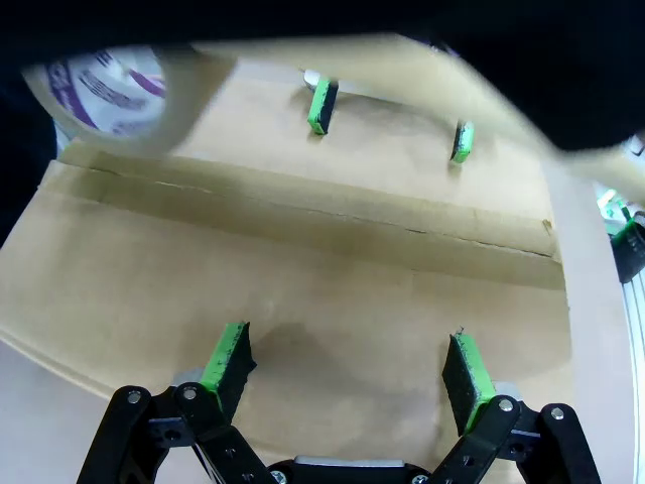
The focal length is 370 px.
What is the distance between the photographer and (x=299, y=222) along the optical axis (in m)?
0.19

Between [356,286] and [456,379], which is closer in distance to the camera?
[456,379]

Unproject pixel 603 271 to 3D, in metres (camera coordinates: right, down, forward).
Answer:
(0.293, 0.025, 0.304)

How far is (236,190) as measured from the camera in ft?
0.66

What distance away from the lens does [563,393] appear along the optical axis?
0.13 meters

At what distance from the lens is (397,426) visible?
126 millimetres

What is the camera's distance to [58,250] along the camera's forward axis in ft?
0.53

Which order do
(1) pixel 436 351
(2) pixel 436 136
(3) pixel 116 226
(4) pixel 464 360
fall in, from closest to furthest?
(4) pixel 464 360
(1) pixel 436 351
(3) pixel 116 226
(2) pixel 436 136

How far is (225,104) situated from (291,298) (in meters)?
0.16

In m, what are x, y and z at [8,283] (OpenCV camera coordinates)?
(-0.175, 0.020, 0.148)

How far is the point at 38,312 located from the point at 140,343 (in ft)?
0.21

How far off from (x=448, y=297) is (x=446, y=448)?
0.07m

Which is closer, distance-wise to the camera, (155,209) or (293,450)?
(293,450)

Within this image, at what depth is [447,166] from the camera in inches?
8.49

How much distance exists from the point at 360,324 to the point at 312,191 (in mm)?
85

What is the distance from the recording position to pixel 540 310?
15.7 cm

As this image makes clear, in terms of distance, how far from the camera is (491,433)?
8.1 centimetres

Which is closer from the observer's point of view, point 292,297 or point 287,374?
point 287,374

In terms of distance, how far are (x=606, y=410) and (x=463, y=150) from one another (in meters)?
0.25

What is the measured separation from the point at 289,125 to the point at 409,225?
0.348ft

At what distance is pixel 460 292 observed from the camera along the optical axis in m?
0.17

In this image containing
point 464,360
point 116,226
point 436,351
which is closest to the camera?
point 464,360

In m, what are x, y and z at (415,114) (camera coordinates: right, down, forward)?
(0.066, -0.095, 0.245)
